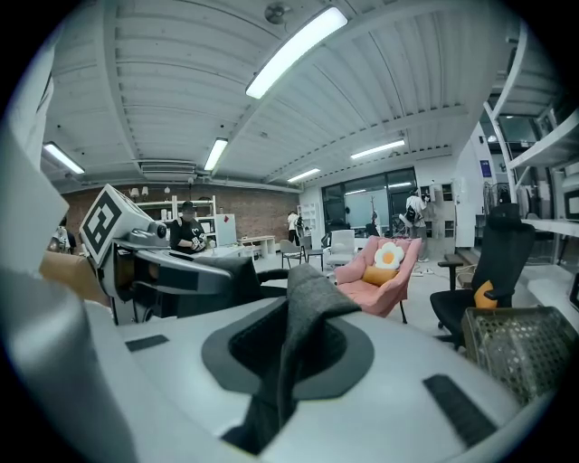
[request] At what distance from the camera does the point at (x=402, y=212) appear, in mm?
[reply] ~3687mm
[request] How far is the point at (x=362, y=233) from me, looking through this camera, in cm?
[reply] ~479.3cm
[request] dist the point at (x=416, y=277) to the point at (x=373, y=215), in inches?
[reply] ~83.2in
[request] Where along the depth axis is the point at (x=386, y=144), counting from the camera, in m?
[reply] ~2.160m
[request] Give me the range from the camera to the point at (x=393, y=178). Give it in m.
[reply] ~3.763m
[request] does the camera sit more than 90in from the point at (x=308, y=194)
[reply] Yes
